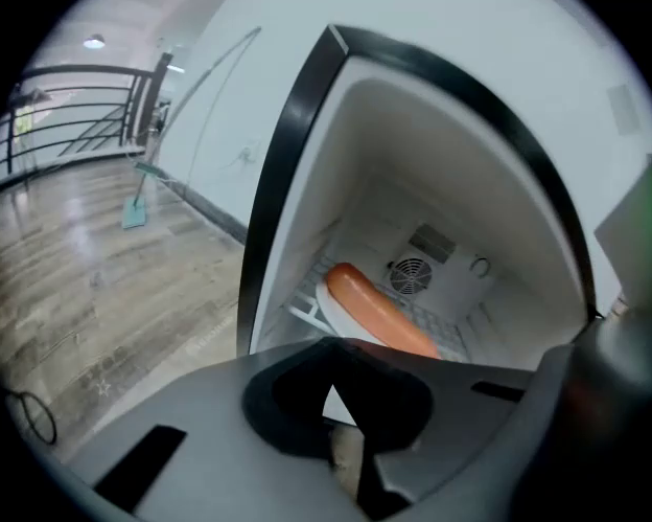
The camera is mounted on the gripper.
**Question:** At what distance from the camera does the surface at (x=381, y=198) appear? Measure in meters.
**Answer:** Maybe 0.257 meters.

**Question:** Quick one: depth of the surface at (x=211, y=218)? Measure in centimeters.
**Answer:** 64.4 centimeters or so.

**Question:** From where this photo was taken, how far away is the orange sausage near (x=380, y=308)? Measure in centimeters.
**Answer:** It's about 16.8 centimeters away.

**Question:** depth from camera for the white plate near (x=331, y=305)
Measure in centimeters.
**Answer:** Estimated at 17.6 centimeters.

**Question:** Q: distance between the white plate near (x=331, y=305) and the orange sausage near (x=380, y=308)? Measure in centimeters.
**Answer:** Straight line: 5.6 centimeters.

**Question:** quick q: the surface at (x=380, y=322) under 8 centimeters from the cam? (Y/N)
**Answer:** N.

